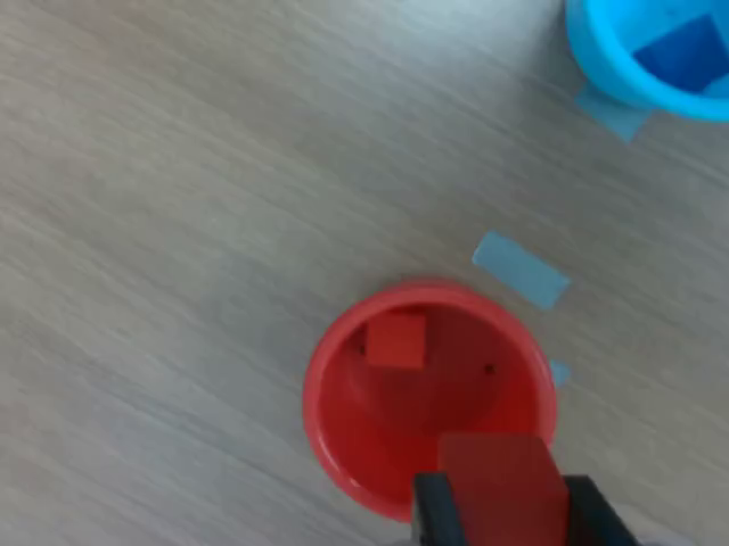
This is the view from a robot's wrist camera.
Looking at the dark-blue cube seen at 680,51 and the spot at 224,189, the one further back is the spot at 224,189.
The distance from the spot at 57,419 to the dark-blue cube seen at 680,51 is 336 millimeters.
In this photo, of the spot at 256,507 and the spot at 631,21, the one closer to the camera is the spot at 631,21.
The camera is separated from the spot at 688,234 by 315 millimeters.
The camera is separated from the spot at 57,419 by 360 millimeters.
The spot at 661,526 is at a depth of 339 millimeters.
